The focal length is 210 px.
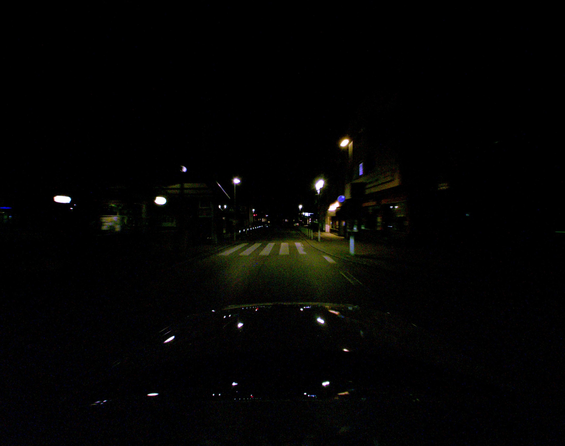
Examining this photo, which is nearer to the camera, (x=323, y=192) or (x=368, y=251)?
(x=368, y=251)

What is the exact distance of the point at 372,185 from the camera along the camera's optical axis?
13.1 m

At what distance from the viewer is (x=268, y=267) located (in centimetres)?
721

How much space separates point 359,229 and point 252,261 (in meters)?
12.2

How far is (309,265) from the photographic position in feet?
24.9

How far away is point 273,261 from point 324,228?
2772cm

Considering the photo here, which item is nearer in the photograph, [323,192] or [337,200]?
[337,200]

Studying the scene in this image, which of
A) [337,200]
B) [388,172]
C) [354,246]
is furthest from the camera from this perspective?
[337,200]

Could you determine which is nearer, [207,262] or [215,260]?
[207,262]

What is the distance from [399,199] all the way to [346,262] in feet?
22.8

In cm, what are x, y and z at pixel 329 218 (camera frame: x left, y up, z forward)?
(-585, 48, 2865)

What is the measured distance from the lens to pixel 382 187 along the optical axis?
12247 millimetres

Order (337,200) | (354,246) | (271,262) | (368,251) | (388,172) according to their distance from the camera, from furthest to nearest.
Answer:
1. (337,200)
2. (354,246)
3. (388,172)
4. (368,251)
5. (271,262)

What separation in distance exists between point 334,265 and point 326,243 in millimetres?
7253

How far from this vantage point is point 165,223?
48.1m

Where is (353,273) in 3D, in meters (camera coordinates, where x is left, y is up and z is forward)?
(-1.95, -1.49, 6.20)

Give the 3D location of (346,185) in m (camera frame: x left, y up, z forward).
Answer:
(-5.15, 3.07, 18.19)

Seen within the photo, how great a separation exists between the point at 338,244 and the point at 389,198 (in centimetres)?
430

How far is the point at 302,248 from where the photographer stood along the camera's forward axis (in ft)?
41.0

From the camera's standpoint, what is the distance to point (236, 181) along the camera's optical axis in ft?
58.6

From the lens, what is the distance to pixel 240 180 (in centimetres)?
1785

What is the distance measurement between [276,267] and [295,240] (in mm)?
10556

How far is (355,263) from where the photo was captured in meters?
7.62
